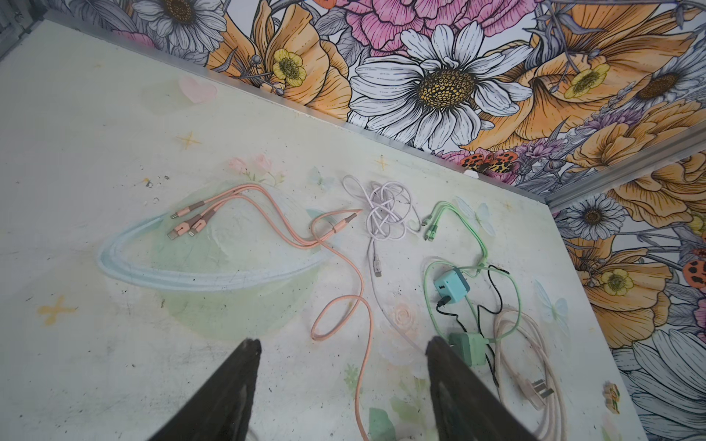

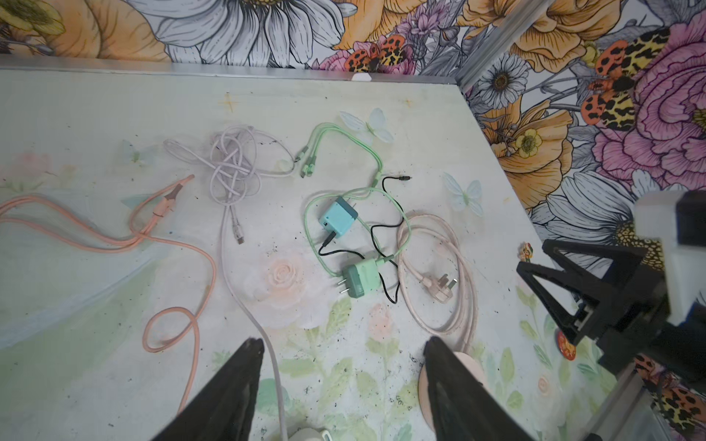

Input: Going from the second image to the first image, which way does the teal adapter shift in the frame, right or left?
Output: right
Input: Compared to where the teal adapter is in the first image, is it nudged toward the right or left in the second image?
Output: left
